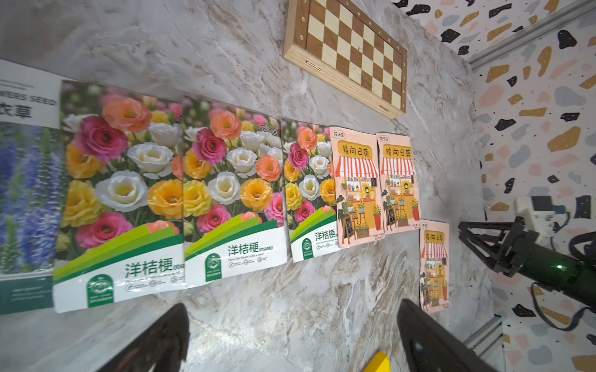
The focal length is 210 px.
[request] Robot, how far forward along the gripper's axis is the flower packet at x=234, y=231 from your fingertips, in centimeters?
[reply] About 12.3 centimeters along the axis.
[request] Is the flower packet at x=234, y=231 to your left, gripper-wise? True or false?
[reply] true
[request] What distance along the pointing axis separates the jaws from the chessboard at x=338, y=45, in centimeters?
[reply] The chessboard at x=338, y=45: 29.9 centimeters.
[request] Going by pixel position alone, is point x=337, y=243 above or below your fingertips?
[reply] Point x=337, y=243 appears above the fingertips in the image.
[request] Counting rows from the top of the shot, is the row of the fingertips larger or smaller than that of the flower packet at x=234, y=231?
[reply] The row number is larger for the fingertips.
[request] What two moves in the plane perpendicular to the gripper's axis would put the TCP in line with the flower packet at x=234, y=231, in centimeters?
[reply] The gripper should go 6.5 centimeters left and 4.9 centimeters down.
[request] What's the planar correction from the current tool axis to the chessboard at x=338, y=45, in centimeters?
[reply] The in-plane displacement from the gripper axis to the chessboard at x=338, y=45 amounts to 6.4 centimeters right and 13.1 centimeters up.
